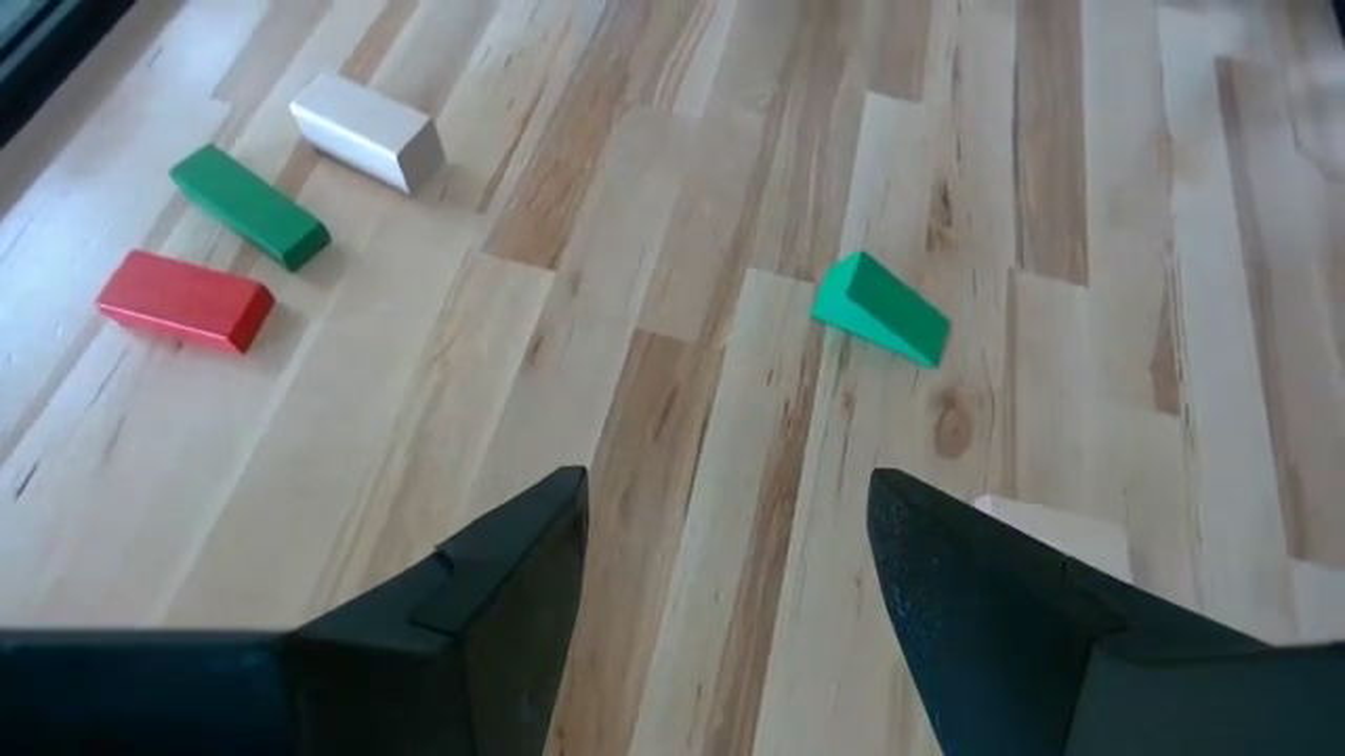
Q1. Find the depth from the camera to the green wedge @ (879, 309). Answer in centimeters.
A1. Close to 31.6 cm.

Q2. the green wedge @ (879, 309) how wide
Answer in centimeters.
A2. Something like 3.4 cm.

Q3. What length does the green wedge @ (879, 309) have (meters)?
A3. It measures roughly 0.067 m.

